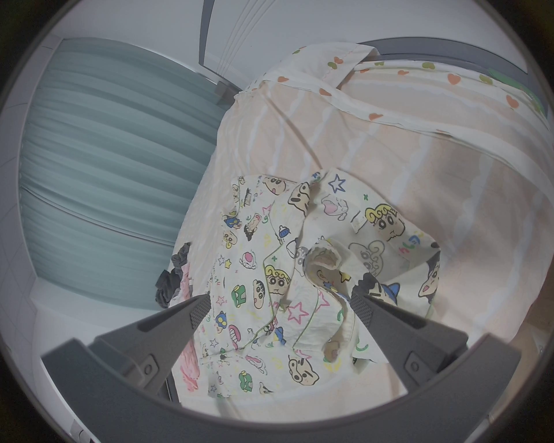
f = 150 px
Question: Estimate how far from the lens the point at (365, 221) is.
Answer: 15.2 cm

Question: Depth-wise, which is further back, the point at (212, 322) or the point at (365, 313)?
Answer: The point at (212, 322)

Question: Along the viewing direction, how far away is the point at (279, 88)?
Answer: 23.9 cm

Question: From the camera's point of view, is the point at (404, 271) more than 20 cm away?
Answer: No

